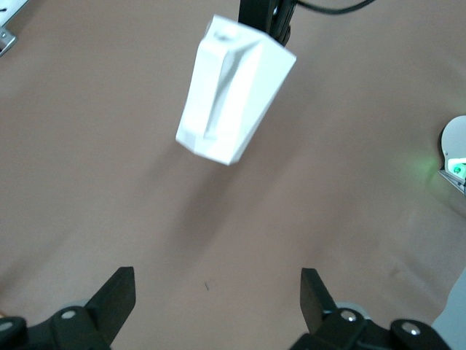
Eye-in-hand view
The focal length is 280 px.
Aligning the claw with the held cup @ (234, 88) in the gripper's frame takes 1.0 cm to the right and 14.6 cm up.
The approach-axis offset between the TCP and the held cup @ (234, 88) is 15.5 cm.
